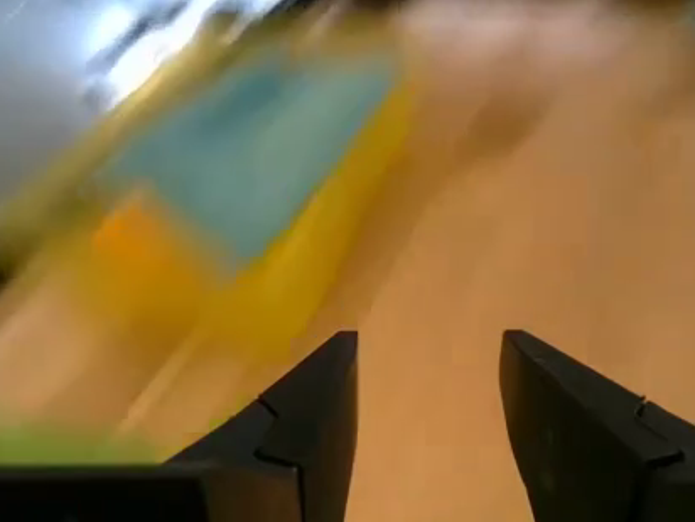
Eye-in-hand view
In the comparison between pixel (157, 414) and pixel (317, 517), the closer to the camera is pixel (317, 517).
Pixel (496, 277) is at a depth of 322 millimeters.
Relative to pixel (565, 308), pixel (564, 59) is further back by 190 millimeters.
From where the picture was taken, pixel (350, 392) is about 91 millimeters away.
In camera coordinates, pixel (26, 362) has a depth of 321 millimeters.
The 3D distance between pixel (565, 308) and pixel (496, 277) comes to 43 millimeters.
